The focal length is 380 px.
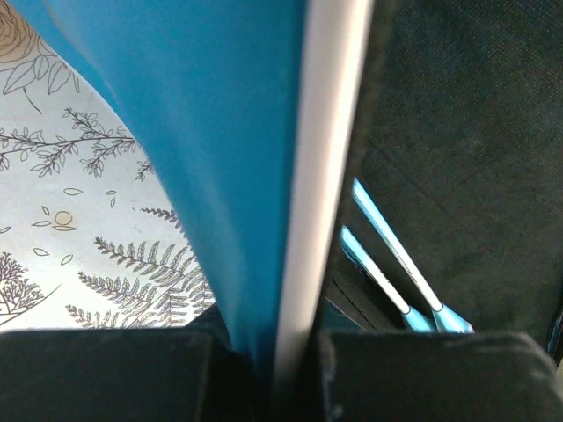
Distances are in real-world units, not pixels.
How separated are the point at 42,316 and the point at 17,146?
0.085 m

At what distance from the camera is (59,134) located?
0.603ft

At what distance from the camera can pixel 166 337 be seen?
3.3 centimetres

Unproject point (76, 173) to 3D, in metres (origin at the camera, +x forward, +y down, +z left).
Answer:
(0.190, -0.019, 0.103)

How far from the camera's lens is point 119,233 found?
0.206 metres

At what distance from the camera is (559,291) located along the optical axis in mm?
264

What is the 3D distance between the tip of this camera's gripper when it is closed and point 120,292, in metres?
0.111

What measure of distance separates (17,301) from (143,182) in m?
0.084

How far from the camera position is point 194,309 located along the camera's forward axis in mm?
239

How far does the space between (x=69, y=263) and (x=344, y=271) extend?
6.16 inches

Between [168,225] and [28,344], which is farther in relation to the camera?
[168,225]

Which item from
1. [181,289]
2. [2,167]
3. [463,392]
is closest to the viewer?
[463,392]

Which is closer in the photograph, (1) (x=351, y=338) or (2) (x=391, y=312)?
(1) (x=351, y=338)

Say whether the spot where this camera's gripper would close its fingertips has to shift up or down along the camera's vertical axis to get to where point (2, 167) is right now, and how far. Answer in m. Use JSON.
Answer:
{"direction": "up", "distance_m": 0.040}

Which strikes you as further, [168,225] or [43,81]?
[168,225]

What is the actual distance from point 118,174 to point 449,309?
0.785 feet

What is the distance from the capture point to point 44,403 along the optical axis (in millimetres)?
30

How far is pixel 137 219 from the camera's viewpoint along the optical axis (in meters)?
0.211

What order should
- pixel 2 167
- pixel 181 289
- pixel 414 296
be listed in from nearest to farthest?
pixel 2 167 < pixel 181 289 < pixel 414 296

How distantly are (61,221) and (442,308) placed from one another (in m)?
0.249

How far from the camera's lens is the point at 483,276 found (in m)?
0.258

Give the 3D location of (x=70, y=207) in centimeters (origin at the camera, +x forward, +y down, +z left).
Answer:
(19.1, -0.2, 10.6)

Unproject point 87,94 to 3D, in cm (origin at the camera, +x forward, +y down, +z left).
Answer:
(18.8, -5.8, 9.7)

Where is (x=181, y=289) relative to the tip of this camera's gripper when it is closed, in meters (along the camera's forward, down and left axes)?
(0.083, 0.028, 0.060)

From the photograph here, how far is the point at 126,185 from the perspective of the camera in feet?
0.672

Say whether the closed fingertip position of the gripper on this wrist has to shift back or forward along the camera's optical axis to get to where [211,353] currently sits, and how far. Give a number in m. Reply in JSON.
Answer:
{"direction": "back", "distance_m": 0.112}
